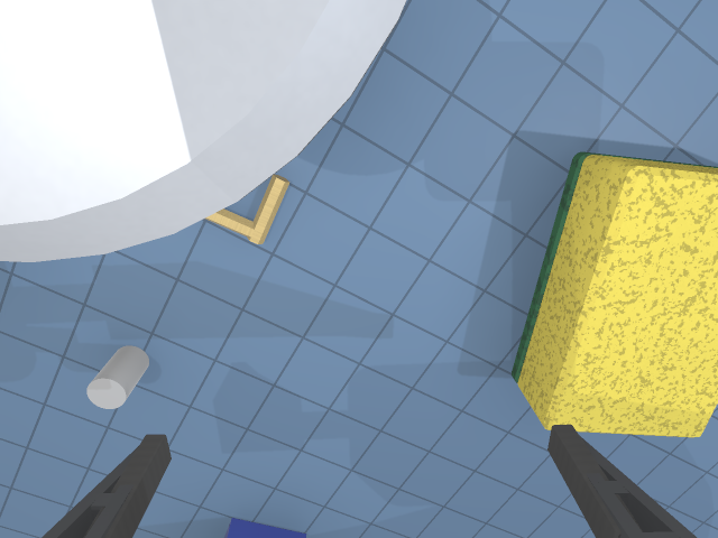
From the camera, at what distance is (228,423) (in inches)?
7.38

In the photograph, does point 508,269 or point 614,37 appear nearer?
point 614,37

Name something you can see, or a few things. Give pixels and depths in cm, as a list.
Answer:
- sponge (627, 302): 13.6 cm
- cap (118, 378): 15.4 cm

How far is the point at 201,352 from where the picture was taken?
0.17 meters

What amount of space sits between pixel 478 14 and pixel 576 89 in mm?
41

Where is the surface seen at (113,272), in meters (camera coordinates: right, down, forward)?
(-0.089, 0.001, 0.159)

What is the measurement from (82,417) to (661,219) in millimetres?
224

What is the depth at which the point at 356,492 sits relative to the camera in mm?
207

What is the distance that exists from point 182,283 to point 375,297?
7.2cm

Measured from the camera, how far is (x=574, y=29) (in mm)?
137

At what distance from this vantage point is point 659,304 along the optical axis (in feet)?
0.45

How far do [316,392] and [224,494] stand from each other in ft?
0.23

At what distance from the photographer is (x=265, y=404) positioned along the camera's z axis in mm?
185

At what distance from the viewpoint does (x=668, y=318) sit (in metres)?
0.14

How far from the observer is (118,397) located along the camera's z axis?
15.4 cm

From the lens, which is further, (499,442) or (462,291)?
(499,442)

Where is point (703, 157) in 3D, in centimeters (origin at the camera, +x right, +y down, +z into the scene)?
(12.2, -3.9, 15.5)

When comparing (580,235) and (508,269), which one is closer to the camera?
(580,235)
